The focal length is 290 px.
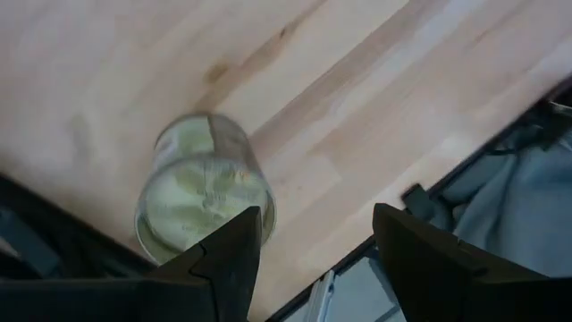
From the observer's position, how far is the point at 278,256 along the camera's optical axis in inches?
11.92

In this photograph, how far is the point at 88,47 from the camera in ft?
0.59

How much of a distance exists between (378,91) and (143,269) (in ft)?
0.84

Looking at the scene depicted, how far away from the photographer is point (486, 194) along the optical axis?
0.35 m

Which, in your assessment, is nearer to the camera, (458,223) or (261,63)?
(261,63)

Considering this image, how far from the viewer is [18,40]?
167mm

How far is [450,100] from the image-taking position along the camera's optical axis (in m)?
0.29

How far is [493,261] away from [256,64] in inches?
7.61

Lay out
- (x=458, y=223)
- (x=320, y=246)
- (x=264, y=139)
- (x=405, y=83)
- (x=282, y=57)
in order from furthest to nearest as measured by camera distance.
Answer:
(x=458, y=223) → (x=320, y=246) → (x=405, y=83) → (x=264, y=139) → (x=282, y=57)

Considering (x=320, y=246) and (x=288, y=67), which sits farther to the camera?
(x=320, y=246)

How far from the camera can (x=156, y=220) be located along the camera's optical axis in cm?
14.8

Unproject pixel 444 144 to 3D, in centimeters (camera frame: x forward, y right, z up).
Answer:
(31.5, 17.1, 2.1)

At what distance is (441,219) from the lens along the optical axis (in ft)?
1.17

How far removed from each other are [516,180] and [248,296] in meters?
0.39

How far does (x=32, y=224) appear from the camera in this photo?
19.2 centimetres

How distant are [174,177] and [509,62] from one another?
1.124ft

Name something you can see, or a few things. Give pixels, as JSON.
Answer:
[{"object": "glass jar", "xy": [205, 187]}]

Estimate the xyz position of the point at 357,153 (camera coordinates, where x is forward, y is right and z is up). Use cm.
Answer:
(28.0, 6.7, 1.0)
